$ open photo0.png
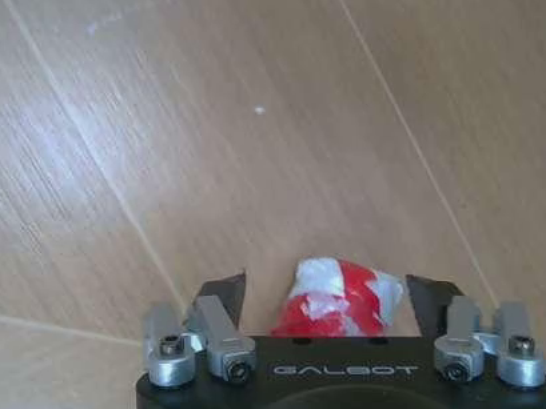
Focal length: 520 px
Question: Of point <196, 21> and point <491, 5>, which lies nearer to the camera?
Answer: Point <196, 21>.

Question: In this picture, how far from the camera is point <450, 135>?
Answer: 10.9 in.

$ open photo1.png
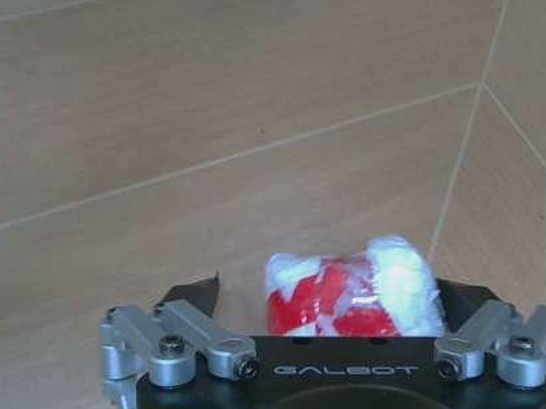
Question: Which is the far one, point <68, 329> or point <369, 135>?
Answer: Point <369, 135>.

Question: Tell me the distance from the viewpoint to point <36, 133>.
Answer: 11.2 in.

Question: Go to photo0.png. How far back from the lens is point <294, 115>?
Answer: 10.0 in.

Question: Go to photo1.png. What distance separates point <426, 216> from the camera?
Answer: 10.5 in.

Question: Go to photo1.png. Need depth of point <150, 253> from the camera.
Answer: 9.9 in.

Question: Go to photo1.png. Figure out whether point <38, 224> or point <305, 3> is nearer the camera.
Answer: Point <38, 224>.

